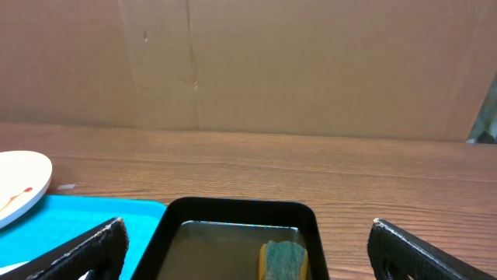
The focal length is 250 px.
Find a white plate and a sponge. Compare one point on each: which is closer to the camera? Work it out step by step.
White plate: pixel (25, 166), depth: about 41.7 cm
Sponge: pixel (283, 255), depth: about 26.9 cm
Comparison: 26.9 < 41.7
Closer to the camera: sponge
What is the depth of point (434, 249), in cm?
6.8
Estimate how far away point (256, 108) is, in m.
0.622
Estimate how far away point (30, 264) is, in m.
0.060
